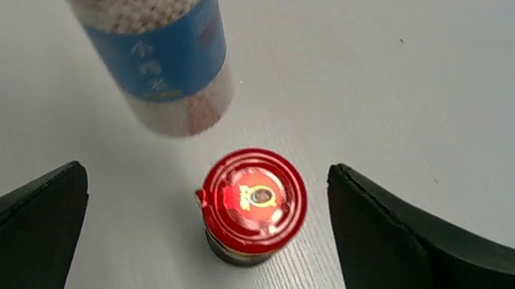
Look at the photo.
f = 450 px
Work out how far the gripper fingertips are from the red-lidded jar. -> ~5.1 inches.
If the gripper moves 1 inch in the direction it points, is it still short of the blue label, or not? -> Yes.
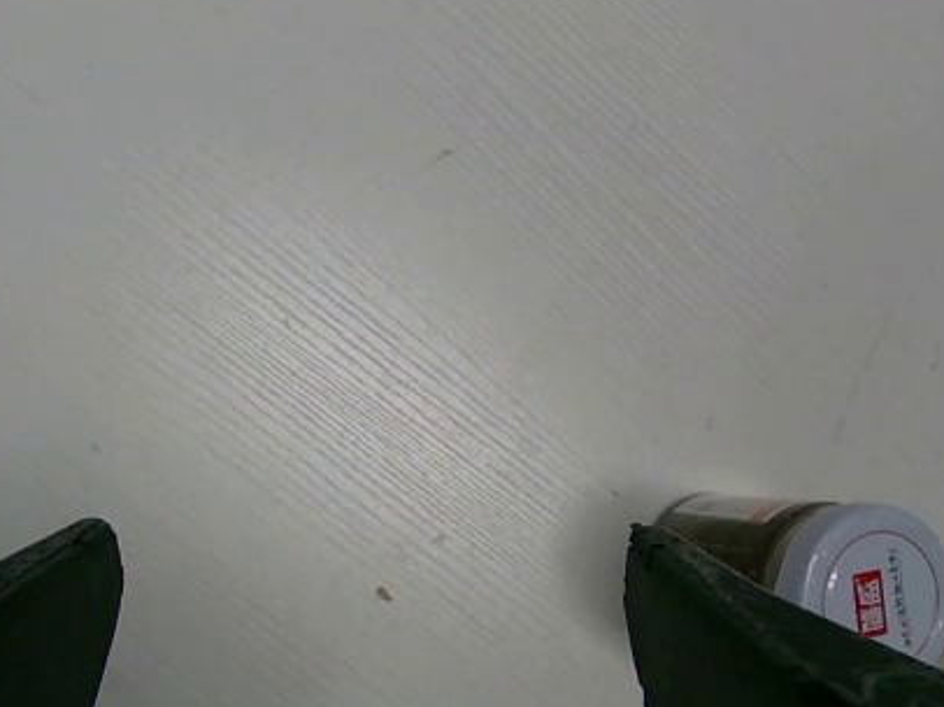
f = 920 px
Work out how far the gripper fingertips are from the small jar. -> ~8.0 inches.
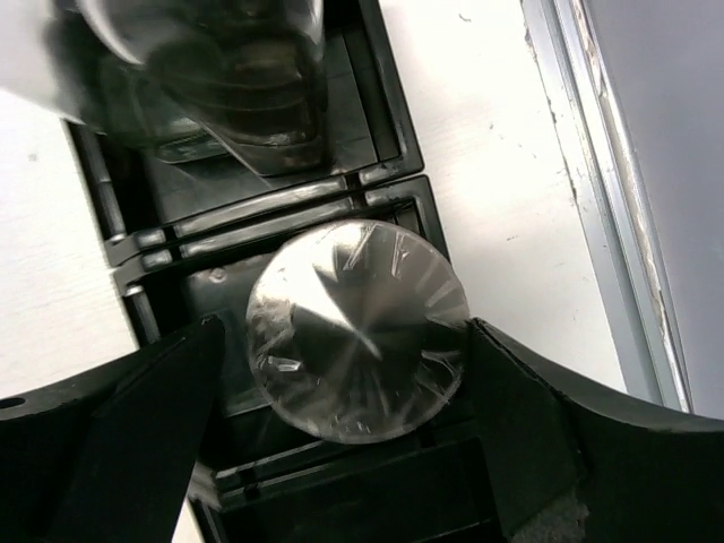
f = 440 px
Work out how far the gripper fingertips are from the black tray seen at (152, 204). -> ~7.3 inches.
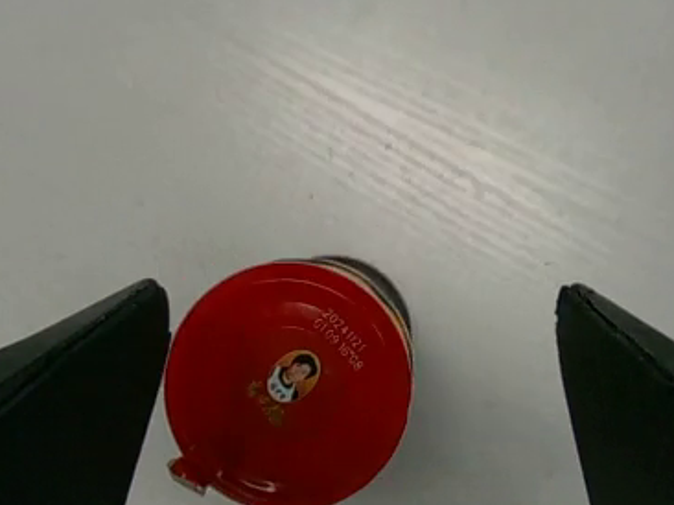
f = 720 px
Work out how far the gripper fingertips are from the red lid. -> ~1.9 inches.
